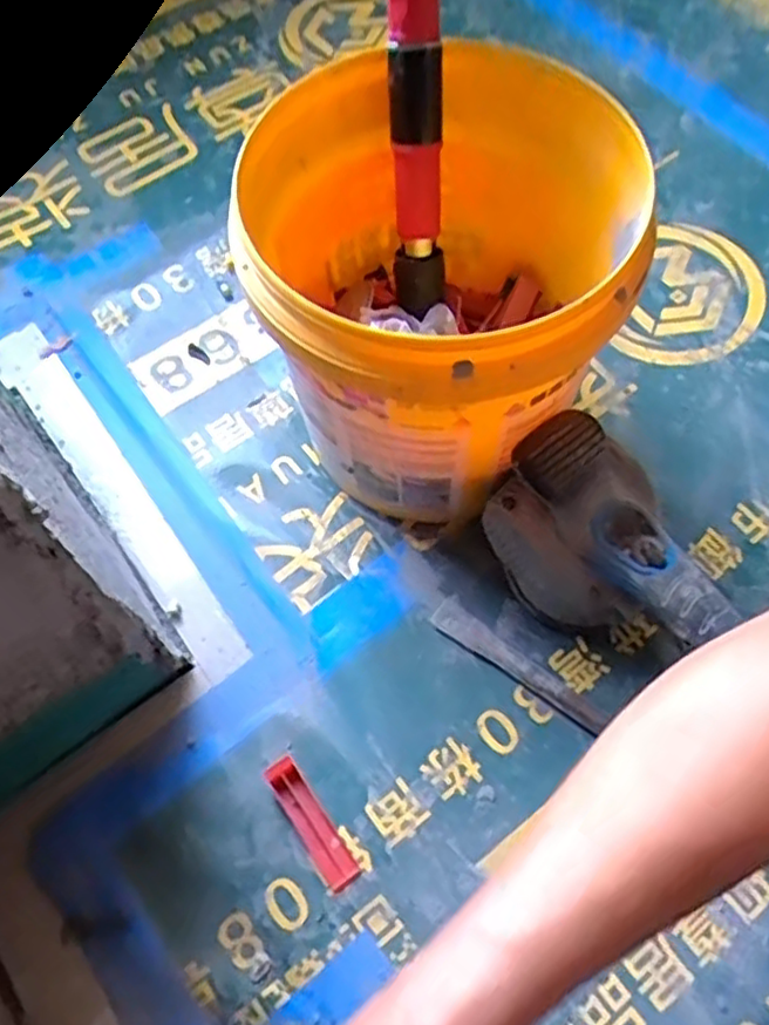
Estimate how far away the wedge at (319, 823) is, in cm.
51.5
